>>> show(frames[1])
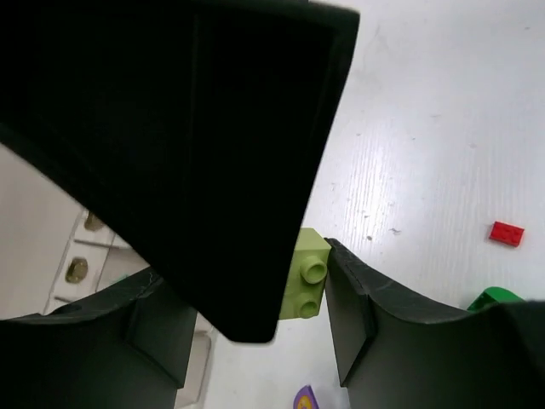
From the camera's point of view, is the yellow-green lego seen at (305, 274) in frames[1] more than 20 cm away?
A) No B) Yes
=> A
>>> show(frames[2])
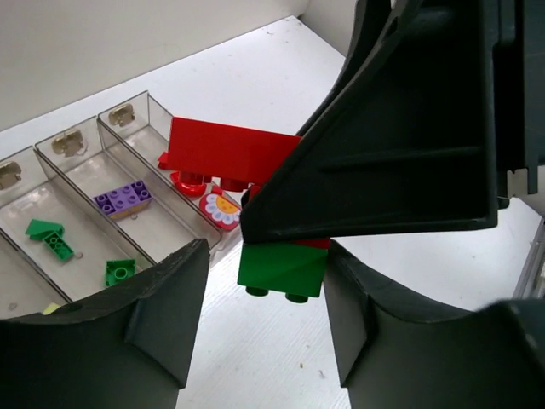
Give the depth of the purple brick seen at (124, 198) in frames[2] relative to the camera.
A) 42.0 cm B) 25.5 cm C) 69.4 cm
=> A
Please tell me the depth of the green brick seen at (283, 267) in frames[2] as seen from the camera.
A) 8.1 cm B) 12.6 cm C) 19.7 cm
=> B
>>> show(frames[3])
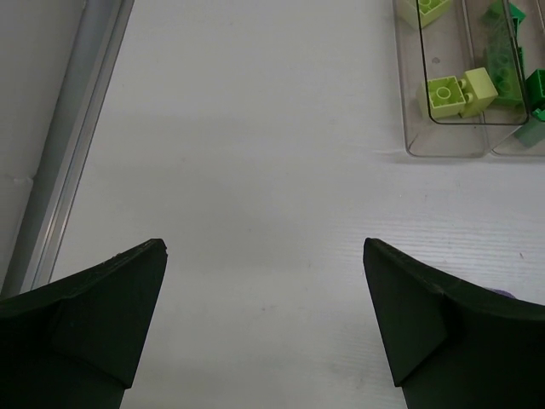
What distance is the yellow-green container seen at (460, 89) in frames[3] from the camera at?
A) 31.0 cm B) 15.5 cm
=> A
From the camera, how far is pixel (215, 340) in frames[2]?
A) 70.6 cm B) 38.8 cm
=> B
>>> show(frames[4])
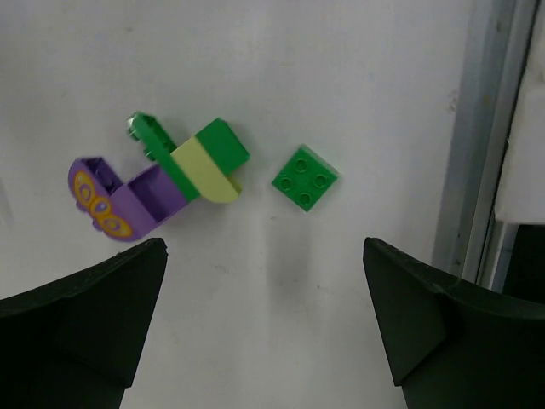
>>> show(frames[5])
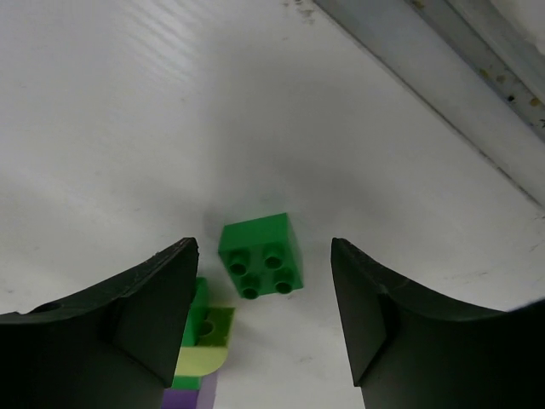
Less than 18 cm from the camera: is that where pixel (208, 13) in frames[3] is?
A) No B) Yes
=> A
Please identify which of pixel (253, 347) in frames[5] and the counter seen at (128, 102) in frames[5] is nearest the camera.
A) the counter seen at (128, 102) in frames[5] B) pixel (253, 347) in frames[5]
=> A
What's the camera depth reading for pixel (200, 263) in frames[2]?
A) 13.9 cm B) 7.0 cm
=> A
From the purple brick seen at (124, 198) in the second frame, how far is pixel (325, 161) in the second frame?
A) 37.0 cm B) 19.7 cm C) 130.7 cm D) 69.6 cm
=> A
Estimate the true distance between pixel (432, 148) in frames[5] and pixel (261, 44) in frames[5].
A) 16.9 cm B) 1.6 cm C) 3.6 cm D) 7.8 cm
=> D
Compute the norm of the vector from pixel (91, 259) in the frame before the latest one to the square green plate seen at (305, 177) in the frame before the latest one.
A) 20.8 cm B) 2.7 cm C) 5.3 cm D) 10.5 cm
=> A
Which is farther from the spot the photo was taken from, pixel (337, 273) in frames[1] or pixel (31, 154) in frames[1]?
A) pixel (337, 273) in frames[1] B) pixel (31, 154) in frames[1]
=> A
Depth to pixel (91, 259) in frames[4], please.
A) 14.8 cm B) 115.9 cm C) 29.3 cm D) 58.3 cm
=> C
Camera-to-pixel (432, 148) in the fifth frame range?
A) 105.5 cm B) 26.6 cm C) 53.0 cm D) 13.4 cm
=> D
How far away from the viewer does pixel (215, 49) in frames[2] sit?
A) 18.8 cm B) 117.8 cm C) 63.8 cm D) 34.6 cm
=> C
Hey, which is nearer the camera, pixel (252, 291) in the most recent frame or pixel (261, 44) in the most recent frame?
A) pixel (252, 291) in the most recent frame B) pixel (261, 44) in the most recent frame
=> B
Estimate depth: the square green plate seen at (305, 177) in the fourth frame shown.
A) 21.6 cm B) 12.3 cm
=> A
